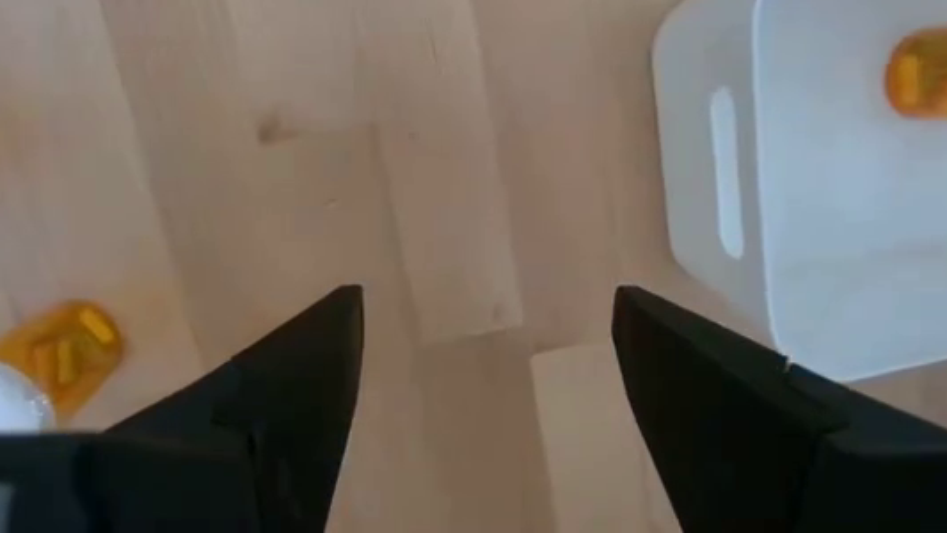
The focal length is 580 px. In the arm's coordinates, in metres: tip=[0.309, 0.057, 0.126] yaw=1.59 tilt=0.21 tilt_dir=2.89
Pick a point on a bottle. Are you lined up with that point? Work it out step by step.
Bottle: pixel (944, 82)
Where the gripper would land: (441, 203)
Error right in the image: about 0.200 m
Error up in the image: about 0.050 m
Image right, in the arm's axes = (cos(yaw), sin(yaw)) = (cos(1.59), sin(1.59)) = (-0.019, 1.000)
Image up, in the arm's axes = (-sin(yaw), cos(yaw)) = (-1.000, -0.019)
Move = error right * image right + error up * image up = 0.200 * (-0.019, 1.000) + 0.050 * (-1.000, -0.019) = (-0.054, 0.199) m
Goal = tip + move = (0.309, 0.057) + (-0.054, 0.199) = (0.255, 0.256) m
Distance to move = sqrt((-0.054)^2 + 0.199^2) = 0.206 m
Lined up (within 0.02 m)? 0.206 >= 0.02, so no
